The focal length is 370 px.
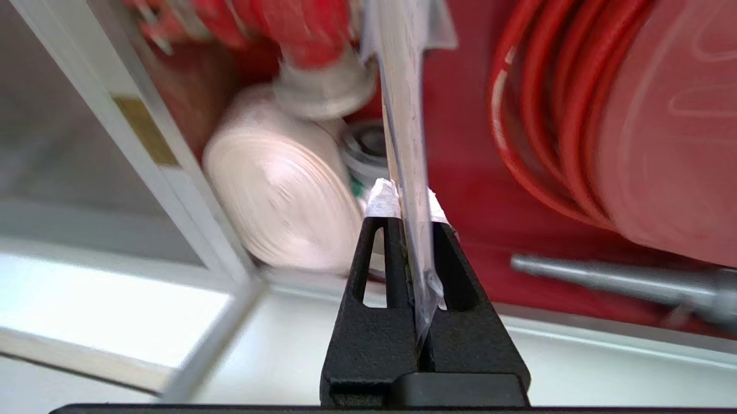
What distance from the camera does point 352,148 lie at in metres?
0.440

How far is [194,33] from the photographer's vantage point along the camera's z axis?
32.7cm
